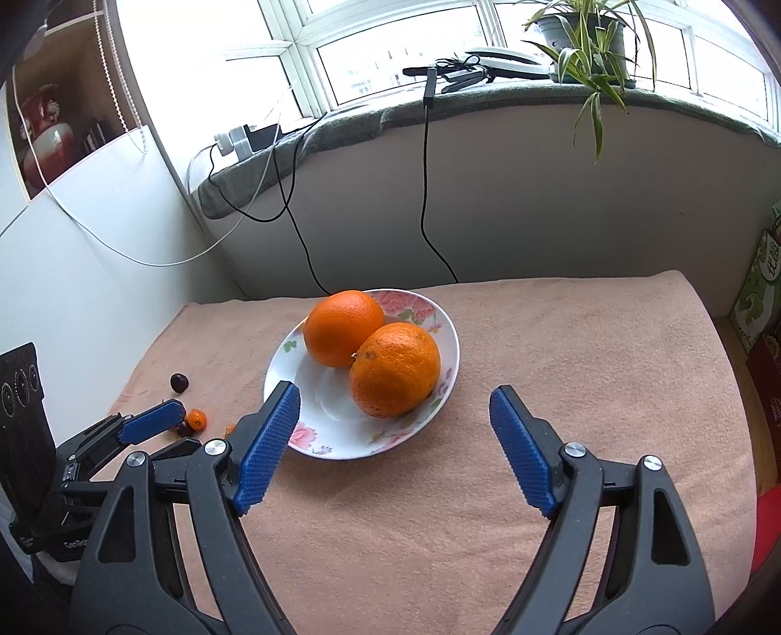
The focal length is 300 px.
With the gripper camera fixed, should the dark round fruit @ (x=180, y=382) be shifted right or left to centre it horizontally?
Answer: right
width of the large orange @ (x=394, y=373) less than 0.05 m? Answer yes or no.
Answer: no
For a robot that picked up the plate @ (x=332, y=428), which way would it carry it to reach the dark round fruit @ (x=180, y=382), left or right in the frame?
Answer: left
Going by the photo, to move the large orange @ (x=394, y=373) to where the dark round fruit @ (x=180, y=382) is, would you go right or left?
Answer: left
Would getting the large orange @ (x=394, y=373) to the dark round fruit @ (x=180, y=382) involve moving it closer to the camera or farther from the camera?
Answer: farther
